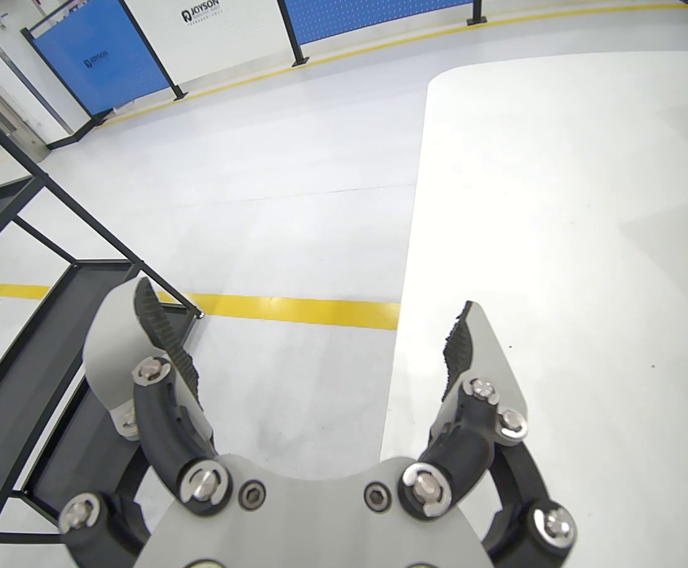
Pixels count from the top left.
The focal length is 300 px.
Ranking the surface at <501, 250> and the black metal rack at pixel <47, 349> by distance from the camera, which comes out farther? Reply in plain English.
That's the black metal rack at pixel <47, 349>.

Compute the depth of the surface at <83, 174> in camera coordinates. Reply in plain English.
Maybe 89.6 inches.

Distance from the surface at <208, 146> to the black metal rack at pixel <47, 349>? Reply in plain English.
Roughly 65.9 inches.

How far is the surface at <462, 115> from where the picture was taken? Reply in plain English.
I'd say 16.0 inches.

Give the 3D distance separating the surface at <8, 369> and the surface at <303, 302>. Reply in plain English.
Around 36.4 inches.

